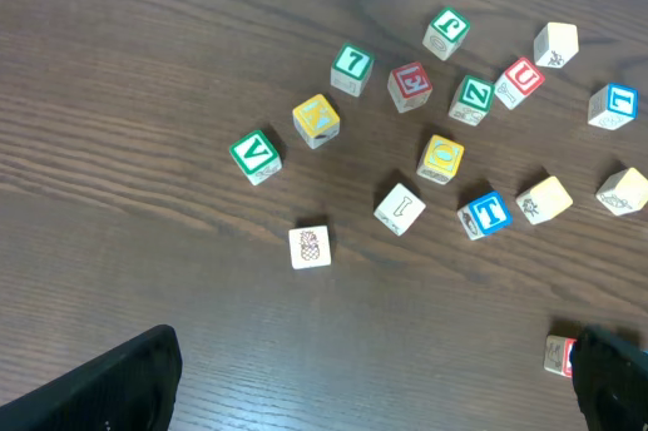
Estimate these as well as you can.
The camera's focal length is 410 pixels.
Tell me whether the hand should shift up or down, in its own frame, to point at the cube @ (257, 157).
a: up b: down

b

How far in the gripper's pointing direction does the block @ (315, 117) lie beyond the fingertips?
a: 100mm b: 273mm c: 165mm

b

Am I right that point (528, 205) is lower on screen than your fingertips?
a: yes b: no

b

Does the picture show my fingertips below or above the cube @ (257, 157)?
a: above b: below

b

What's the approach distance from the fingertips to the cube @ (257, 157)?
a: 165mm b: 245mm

b

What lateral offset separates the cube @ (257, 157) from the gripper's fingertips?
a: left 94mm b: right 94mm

a

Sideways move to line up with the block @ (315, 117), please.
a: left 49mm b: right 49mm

a

